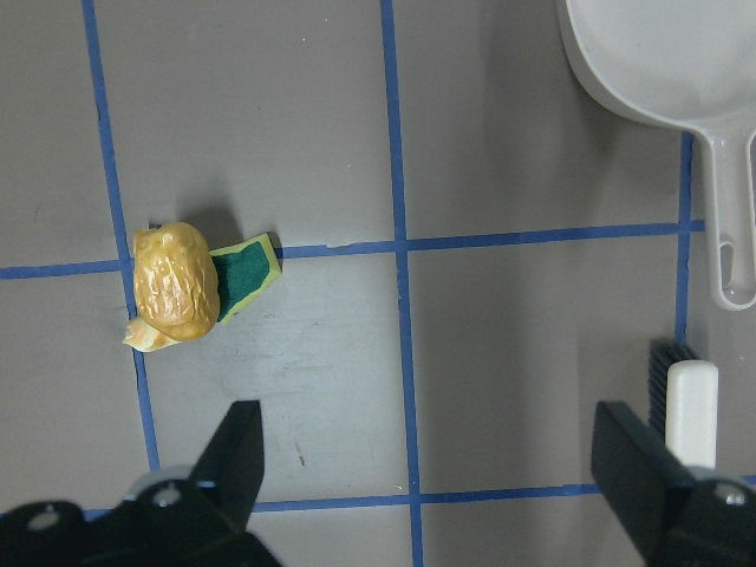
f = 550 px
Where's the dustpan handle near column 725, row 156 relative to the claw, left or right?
Confirmed: right.
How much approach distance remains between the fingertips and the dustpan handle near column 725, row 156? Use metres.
0.252 m ahead.
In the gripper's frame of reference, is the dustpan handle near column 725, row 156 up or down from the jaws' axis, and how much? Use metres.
Go 0.077 m up.
